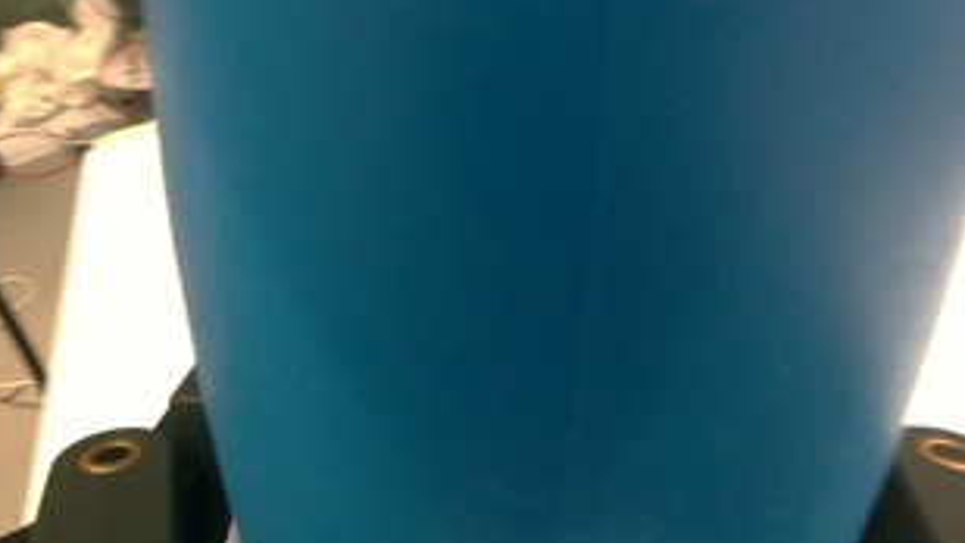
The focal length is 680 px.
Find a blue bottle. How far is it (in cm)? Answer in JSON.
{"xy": [576, 148], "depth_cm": 3.9}
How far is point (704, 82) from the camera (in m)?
0.037
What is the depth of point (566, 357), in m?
0.045
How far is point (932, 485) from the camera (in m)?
0.067
